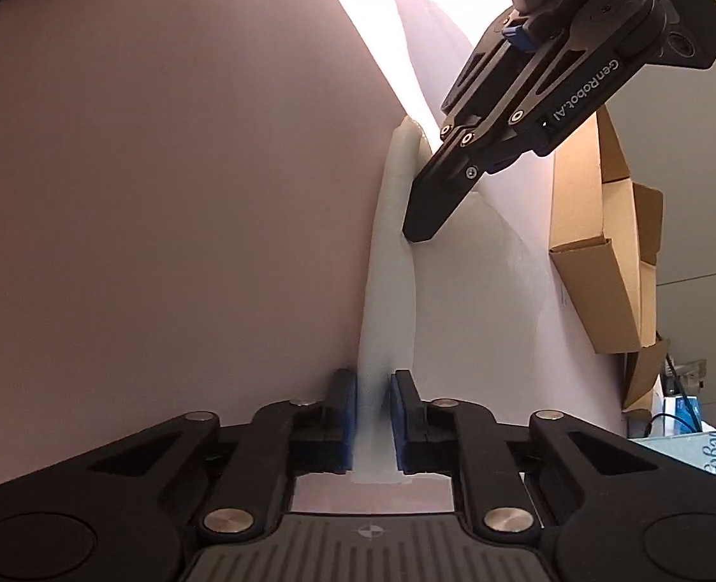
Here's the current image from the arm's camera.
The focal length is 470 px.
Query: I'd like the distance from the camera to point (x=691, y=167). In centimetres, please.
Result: About 141.5 centimetres.
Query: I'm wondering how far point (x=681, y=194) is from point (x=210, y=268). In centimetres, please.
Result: 193.4 centimetres
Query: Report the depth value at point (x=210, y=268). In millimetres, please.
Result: Point (x=210, y=268) sits about 135 millimetres away.
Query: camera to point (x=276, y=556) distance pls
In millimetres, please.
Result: Roughly 49 millimetres from the viewpoint.
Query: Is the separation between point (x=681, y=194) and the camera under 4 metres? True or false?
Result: True.
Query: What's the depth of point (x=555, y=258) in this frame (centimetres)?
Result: 36.3 centimetres.
